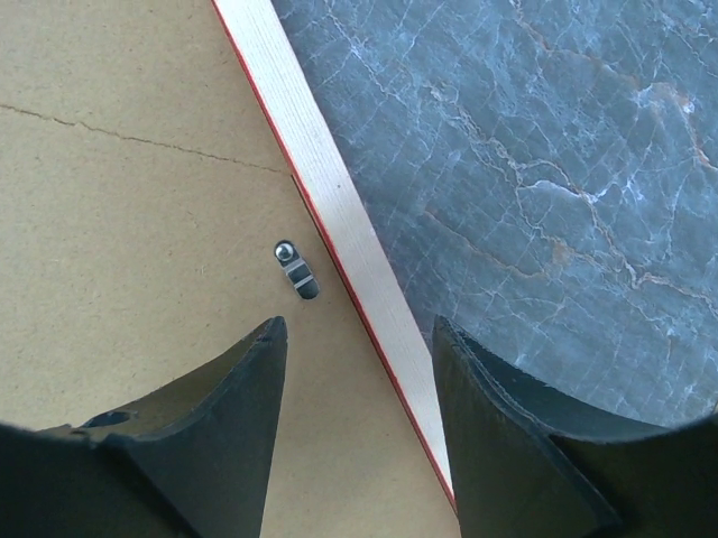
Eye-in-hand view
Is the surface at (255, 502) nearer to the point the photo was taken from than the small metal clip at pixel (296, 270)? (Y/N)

Y

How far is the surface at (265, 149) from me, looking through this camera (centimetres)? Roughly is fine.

around 16 cm

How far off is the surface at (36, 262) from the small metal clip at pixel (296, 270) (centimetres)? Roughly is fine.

around 8 cm

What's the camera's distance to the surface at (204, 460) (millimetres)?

around 73 mm

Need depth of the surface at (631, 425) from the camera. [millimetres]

around 70 mm

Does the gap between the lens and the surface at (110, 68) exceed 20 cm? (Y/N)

N

